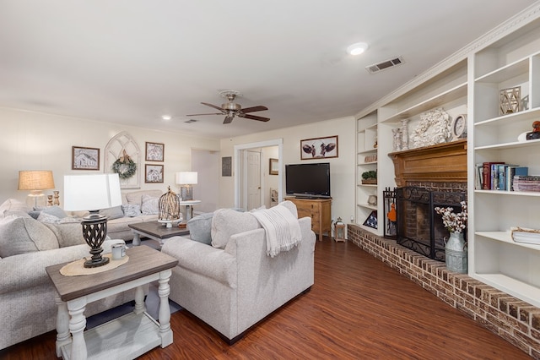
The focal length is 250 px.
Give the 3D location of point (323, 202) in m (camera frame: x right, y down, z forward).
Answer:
(1.04, 0.43, 4.77)

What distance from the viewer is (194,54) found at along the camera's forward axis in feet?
7.83

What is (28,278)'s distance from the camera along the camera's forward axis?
5.69ft

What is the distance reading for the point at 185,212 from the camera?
6195mm

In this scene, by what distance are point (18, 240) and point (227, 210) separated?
1555 millimetres

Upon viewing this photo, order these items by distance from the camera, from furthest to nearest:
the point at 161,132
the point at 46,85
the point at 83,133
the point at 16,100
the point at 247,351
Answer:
1. the point at 161,132
2. the point at 83,133
3. the point at 16,100
4. the point at 46,85
5. the point at 247,351

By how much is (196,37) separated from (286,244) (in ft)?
6.33

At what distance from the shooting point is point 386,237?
375 cm

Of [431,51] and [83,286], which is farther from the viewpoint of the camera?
[431,51]

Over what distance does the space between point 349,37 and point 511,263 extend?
8.04 feet

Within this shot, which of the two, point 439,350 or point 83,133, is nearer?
point 439,350

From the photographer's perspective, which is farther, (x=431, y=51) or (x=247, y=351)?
(x=431, y=51)

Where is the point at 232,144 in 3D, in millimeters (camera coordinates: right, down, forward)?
(-1089, -1016, 7168)

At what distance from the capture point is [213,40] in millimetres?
2154

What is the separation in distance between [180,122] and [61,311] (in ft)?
13.4

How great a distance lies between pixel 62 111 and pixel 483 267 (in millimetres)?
6233

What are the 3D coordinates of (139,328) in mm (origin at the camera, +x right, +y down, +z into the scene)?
(-986, 1120, 1868)

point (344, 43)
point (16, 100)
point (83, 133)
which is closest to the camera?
point (344, 43)

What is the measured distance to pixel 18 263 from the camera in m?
1.73

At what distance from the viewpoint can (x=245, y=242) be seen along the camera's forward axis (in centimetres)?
185

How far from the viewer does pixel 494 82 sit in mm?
2271

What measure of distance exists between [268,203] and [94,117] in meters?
4.97

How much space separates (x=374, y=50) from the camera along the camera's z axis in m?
2.33
